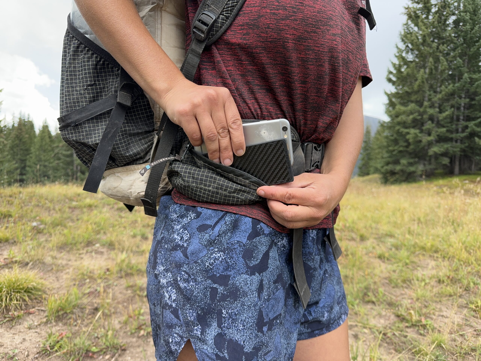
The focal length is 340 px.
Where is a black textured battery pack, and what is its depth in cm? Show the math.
Pixel: (266, 162)
Edges: (234, 157), (291, 166)
Apparent size = √((291 - 234)² + (166 - 157)²) = 58 px
Physical size ≈ 8.0 cm
Distance = focal length × physical size / apparent size = 340 × 8.0 / 58 = 46.9 cm
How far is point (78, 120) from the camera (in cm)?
49.2
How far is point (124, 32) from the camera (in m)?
0.426
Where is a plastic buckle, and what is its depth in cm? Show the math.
Pixel: (203, 25)
Edges: (197, 39), (210, 11)
Apparent size = √((210 - 197)² + (39 - 11)²) = 31 px
Physical size ≈ 4.0 cm
Distance = focal length × physical size / apparent size = 340 × 4.0 / 31 = 43.9 cm
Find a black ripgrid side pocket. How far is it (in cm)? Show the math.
Pixel: (93, 89)
Edges: (69, 18), (129, 164)
Apparent size = √((129 - 69)² + (164 - 18)²) = 158 px
Physical size ≈ 23.3 cm
Distance = focal length × physical size / apparent size = 340 × 23.3 / 158 = 50.1 cm
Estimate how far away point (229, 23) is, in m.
0.452
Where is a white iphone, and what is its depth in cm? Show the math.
Pixel: (263, 133)
Edges: (193, 147), (290, 131)
Apparent size = √((290 - 193)² + (147 - 131)²) = 98 px
Physical size ≈ 13.1 cm
Distance = focal length × physical size / apparent size = 340 × 13.1 / 98 = 45.4 cm
